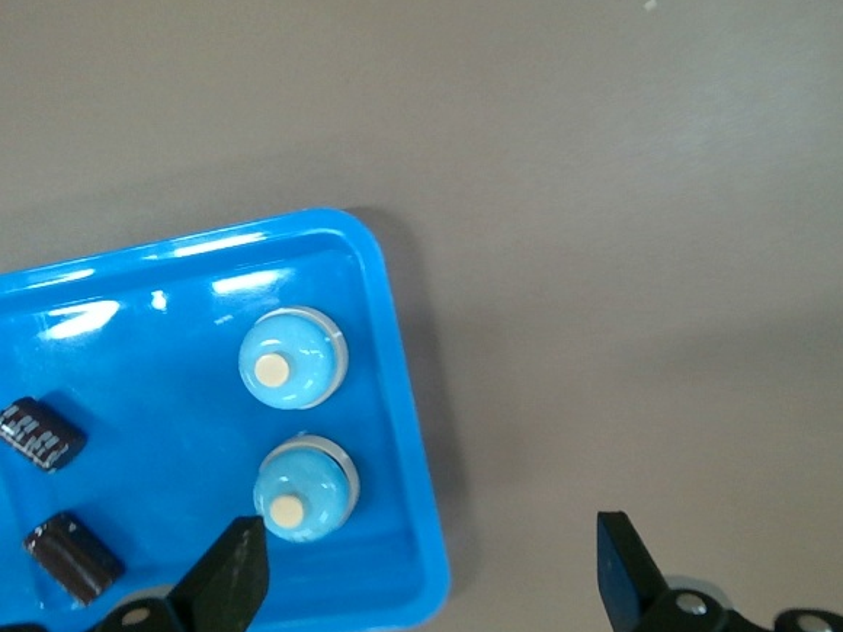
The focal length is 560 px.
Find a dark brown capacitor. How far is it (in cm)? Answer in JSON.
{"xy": [63, 545], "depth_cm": 36.0}
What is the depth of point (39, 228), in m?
0.363
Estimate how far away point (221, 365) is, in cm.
36.3
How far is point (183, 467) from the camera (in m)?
0.375
